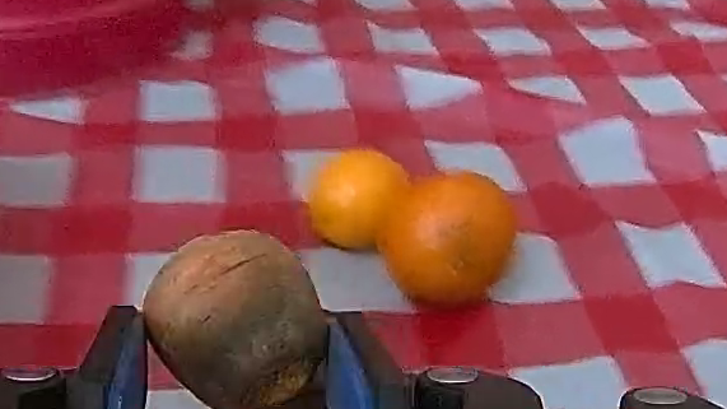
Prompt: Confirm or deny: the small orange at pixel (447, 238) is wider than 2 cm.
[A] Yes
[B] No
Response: A

